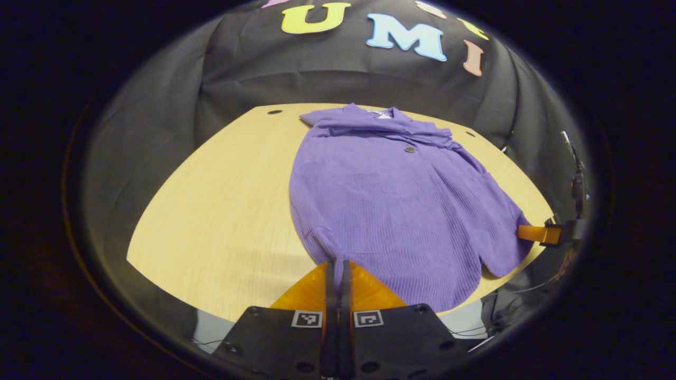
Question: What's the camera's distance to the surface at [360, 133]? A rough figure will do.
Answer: 39 centimeters

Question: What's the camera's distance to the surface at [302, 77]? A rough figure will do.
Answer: 58 centimeters

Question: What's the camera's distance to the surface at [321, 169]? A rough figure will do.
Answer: 27 centimeters

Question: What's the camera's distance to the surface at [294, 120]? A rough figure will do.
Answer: 47 centimeters

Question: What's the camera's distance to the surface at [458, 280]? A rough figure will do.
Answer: 13 centimeters

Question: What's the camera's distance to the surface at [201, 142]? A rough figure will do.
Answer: 76 centimeters

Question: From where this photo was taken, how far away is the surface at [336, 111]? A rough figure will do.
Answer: 49 centimeters

